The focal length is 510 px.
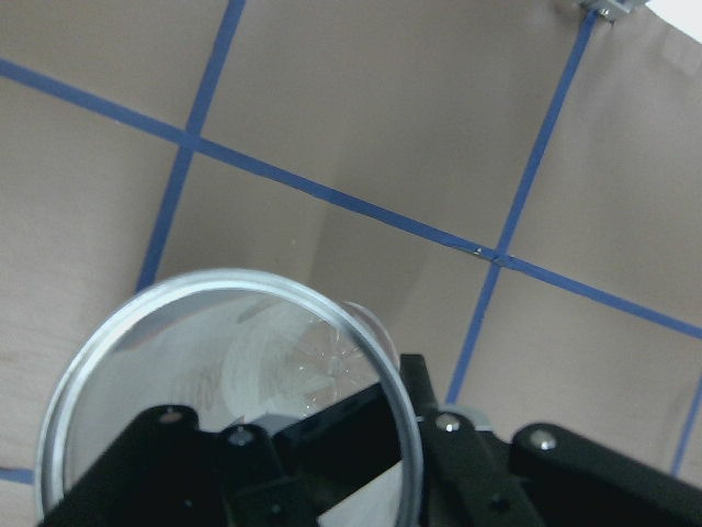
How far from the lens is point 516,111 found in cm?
39.3

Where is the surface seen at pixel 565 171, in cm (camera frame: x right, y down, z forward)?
(16.4, -7.2, 41.0)

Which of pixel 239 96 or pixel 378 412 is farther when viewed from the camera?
pixel 239 96

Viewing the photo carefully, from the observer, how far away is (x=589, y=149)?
413 millimetres

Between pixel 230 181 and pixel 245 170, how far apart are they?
0.040 feet

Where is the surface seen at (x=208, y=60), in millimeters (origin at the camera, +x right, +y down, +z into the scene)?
(-98, -130, 333)

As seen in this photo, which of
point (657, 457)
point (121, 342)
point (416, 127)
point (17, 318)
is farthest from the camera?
point (657, 457)

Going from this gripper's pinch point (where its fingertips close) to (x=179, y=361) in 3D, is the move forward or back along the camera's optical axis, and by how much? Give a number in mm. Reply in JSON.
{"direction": "forward", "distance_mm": 20}

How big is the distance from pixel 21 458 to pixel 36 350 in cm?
7.1

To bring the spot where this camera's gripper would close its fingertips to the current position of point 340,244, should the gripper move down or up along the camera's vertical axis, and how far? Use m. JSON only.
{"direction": "up", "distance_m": 0.051}

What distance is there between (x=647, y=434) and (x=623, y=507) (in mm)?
440

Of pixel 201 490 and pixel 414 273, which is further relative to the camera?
pixel 414 273

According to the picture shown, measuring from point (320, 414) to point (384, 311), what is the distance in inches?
10.18

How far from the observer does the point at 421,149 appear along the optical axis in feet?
1.24

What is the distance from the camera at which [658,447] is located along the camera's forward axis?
0.46 m

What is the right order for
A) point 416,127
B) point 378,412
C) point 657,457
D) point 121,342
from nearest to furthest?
1. point 378,412
2. point 121,342
3. point 416,127
4. point 657,457

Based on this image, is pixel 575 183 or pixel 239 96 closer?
pixel 239 96

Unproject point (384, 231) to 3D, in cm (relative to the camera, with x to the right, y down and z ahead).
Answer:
(1.8, -2.2, 37.5)

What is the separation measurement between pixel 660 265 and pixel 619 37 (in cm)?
19.3

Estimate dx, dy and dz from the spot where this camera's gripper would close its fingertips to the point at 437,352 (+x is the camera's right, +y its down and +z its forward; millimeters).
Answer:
(48, 32, 237)

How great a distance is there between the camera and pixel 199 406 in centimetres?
18.6

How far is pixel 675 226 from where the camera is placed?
443 mm

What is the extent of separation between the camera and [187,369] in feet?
0.60

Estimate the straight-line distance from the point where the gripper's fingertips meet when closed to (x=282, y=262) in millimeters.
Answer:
213

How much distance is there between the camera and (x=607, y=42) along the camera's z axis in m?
0.41

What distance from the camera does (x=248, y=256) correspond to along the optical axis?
1.155 ft

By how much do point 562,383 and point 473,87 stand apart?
25.1cm
